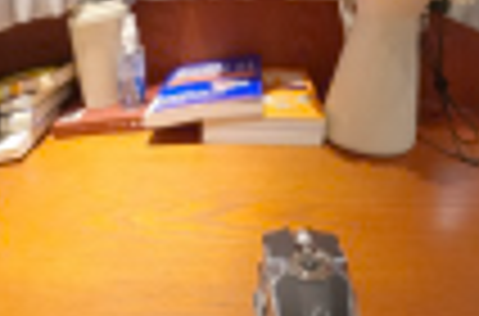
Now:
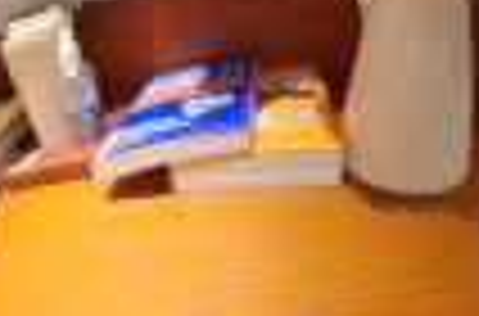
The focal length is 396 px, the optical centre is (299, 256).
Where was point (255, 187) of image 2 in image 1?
[261, 143]
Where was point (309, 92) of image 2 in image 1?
[300, 86]
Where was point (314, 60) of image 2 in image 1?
[304, 65]
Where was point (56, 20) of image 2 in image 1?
[122, 7]
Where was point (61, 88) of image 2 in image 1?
[118, 60]
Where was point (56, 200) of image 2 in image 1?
[103, 144]
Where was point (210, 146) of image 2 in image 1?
[235, 109]
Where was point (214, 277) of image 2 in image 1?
[236, 189]
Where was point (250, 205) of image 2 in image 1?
[259, 153]
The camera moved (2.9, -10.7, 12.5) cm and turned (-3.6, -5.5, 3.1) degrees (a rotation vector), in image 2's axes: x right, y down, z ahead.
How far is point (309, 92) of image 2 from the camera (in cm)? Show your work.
In image 1: (300, 86)
Lens distortion: too large to triangulate
Estimated depth ~ 39.8 cm
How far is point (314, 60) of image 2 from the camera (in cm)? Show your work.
In image 1: (304, 65)
Lens distortion: too large to triangulate
Estimated depth ~ 46.7 cm
